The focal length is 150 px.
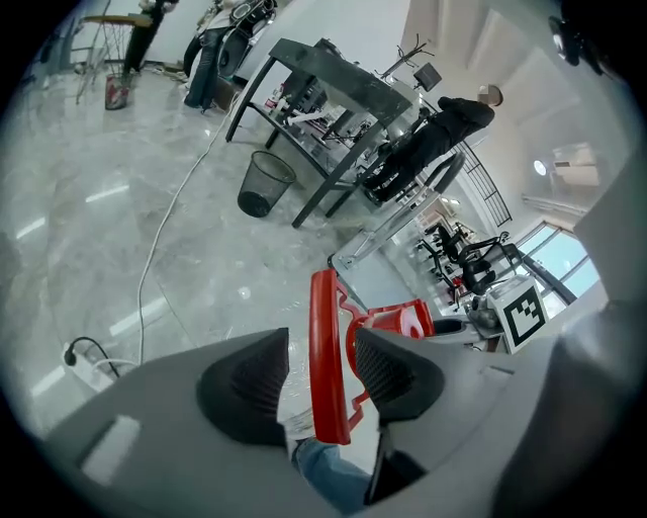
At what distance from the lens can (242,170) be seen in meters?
0.87

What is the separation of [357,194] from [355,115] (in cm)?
239.8

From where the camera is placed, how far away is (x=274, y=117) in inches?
31.13

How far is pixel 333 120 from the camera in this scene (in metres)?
2.10

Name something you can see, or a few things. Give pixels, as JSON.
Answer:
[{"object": "red bar", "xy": [325, 355]}, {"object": "wire bin", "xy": [266, 185]}, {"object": "dark table", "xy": [325, 72]}]

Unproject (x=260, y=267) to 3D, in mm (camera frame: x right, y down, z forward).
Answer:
(-268, 49, 630)

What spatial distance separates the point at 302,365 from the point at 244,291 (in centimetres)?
36.4

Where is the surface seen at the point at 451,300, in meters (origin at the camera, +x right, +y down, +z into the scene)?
(1.922, 0.668, 1.825)

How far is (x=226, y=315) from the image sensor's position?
448mm

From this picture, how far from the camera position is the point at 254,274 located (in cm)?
59.4

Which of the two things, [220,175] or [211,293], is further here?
[220,175]

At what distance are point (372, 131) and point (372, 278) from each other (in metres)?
0.75

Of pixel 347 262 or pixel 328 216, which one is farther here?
pixel 328 216

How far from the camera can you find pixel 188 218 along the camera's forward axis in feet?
1.65

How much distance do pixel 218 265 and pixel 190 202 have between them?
338mm

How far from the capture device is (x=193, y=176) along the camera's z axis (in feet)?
1.96

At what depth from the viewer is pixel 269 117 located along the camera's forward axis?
76.6 cm

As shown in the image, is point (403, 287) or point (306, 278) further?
point (403, 287)
